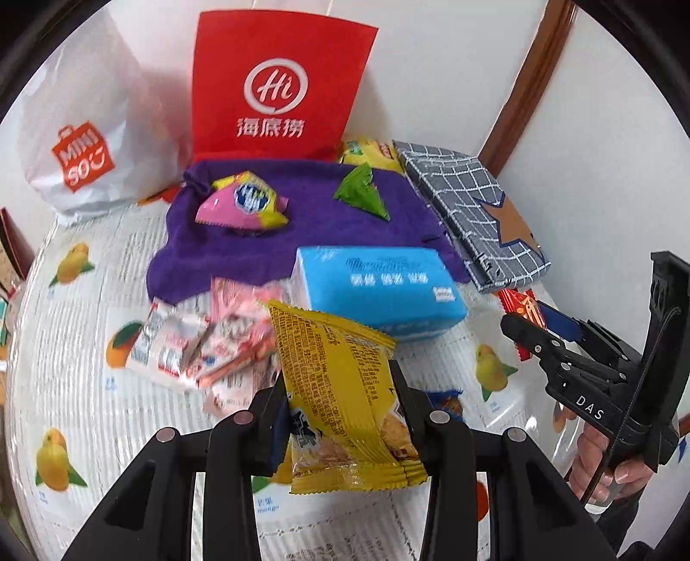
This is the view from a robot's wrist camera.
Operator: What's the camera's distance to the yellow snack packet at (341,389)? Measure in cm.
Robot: Approximately 9 cm
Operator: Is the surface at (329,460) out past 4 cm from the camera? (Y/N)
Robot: Y
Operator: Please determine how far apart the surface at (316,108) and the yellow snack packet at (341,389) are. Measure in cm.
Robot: Approximately 37 cm
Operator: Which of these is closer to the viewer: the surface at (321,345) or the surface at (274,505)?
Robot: The surface at (321,345)
